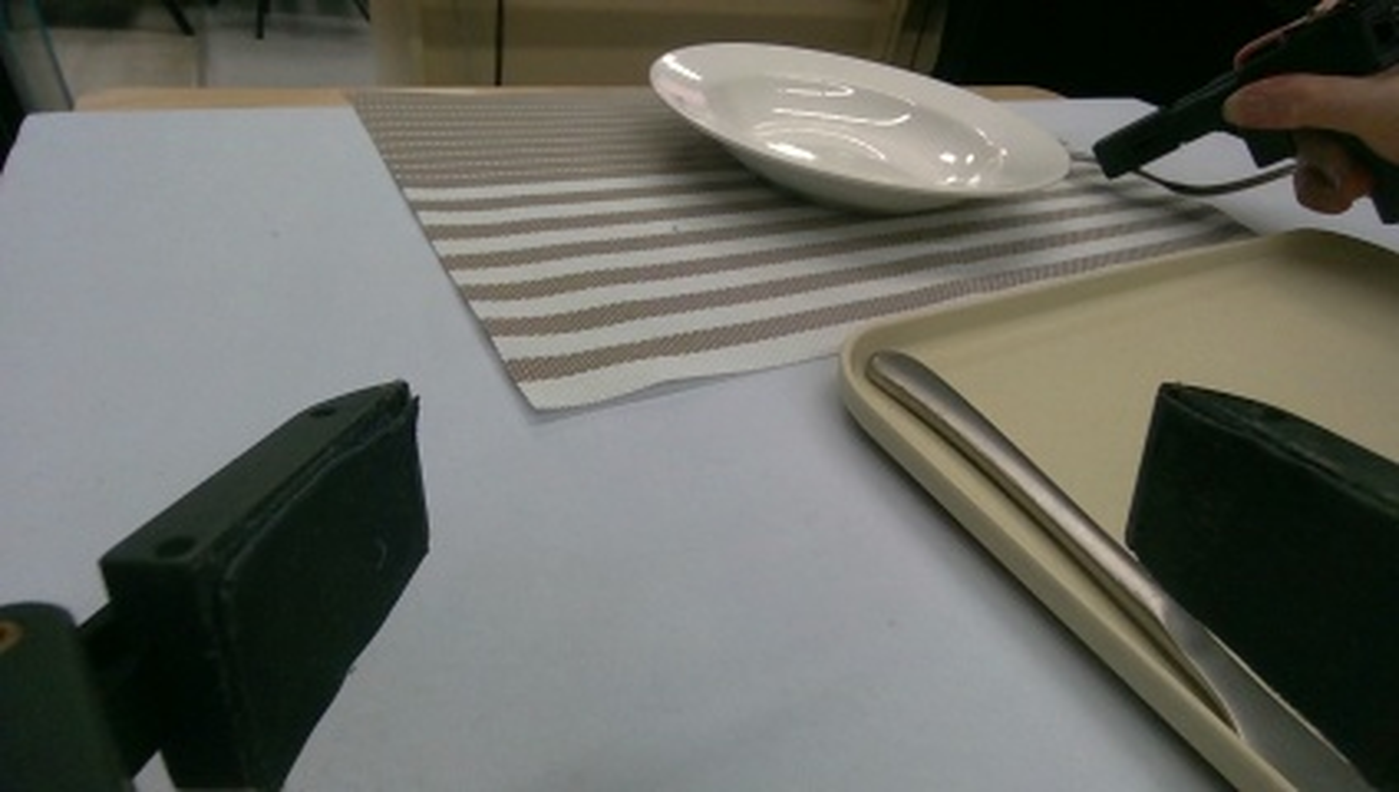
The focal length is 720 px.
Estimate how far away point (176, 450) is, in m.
0.172
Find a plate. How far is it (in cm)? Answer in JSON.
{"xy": [859, 123], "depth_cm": 42.5}
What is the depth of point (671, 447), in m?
0.197
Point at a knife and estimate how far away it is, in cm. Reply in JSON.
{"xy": [1060, 532], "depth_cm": 18.2}
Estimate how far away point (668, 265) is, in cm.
27.6
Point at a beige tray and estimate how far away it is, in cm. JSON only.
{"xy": [1321, 315], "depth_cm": 32.9}
